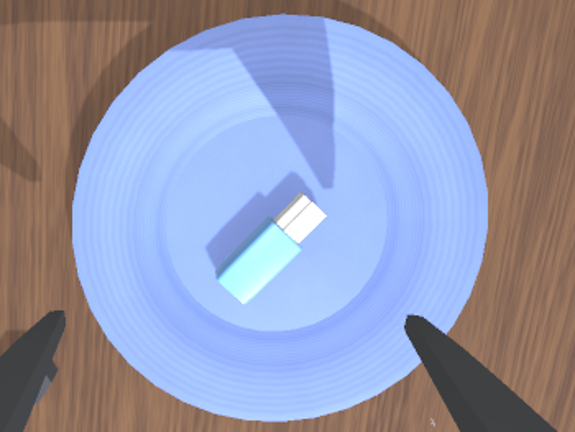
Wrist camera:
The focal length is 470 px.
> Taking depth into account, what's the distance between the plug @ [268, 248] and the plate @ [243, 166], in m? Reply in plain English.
The Euclidean distance from the plug @ [268, 248] to the plate @ [243, 166] measures 0.033 m.
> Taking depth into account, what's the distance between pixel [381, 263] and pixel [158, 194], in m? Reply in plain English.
The Euclidean distance from pixel [381, 263] to pixel [158, 194] measures 0.093 m.
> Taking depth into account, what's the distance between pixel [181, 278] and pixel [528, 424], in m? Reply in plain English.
The Euclidean distance from pixel [181, 278] to pixel [528, 424] measures 0.118 m.
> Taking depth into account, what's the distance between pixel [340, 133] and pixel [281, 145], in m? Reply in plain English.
The Euclidean distance from pixel [340, 133] to pixel [281, 145] measures 0.023 m.
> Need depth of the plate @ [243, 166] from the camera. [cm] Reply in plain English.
The plate @ [243, 166] appears at a camera distance of 17.9 cm.
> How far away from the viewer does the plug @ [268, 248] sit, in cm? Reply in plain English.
Relative to the camera, the plug @ [268, 248] sits at a depth of 17.5 cm.
